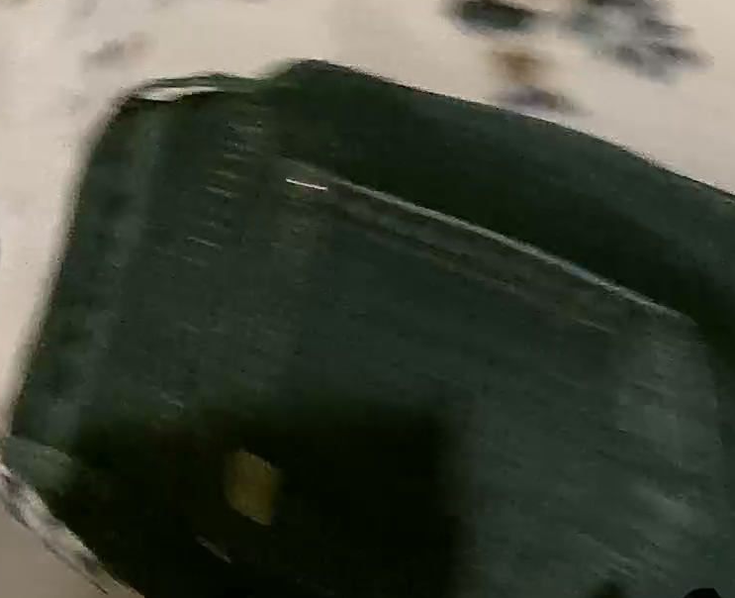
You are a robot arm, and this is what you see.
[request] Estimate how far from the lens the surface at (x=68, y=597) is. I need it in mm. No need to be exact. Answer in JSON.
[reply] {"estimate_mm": 775}
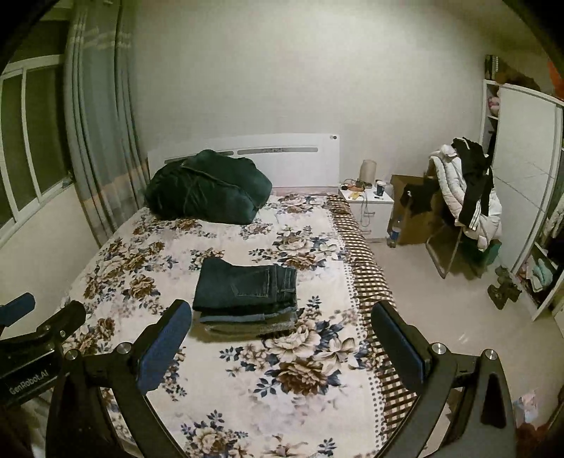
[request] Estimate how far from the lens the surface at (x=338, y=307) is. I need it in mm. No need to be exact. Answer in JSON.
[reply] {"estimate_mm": 847}
